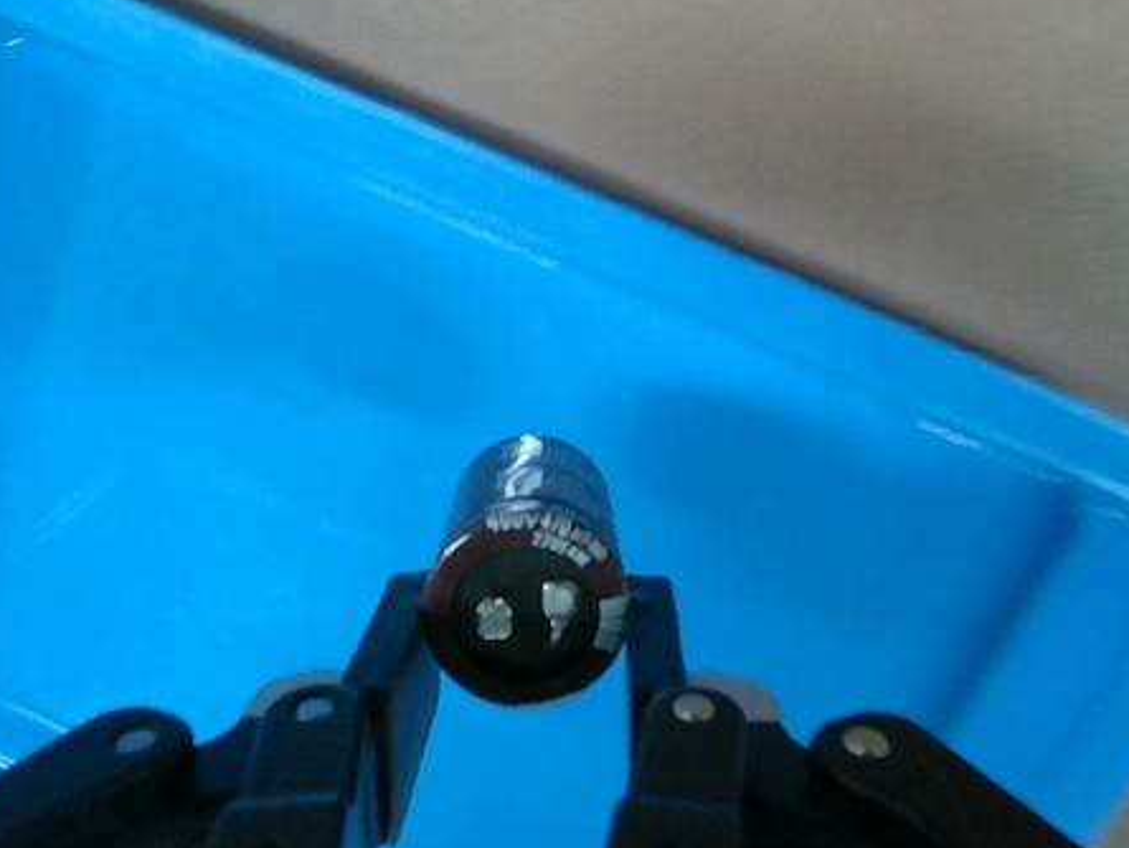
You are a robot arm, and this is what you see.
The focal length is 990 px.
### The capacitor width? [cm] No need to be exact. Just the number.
3

